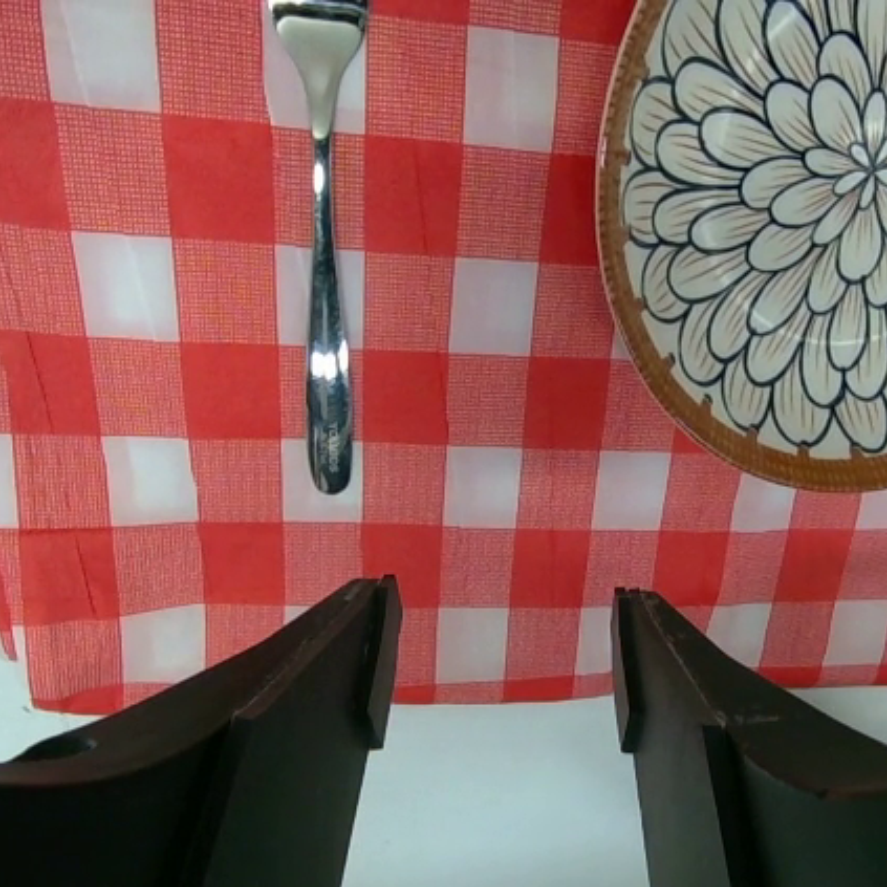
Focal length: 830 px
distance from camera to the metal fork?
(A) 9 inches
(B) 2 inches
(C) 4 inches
A
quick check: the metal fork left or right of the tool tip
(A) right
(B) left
B
